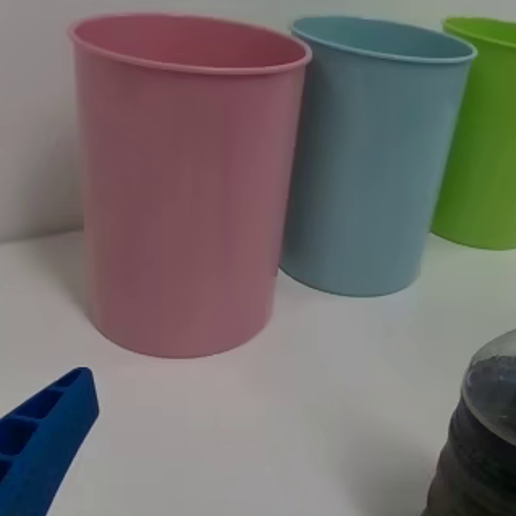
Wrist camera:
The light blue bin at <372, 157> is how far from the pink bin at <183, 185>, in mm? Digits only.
170
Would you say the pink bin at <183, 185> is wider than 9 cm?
yes
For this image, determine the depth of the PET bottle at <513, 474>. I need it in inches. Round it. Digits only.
11
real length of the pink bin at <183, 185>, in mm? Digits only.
271
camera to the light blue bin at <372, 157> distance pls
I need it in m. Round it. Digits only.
0.52
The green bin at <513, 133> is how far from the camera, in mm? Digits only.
640
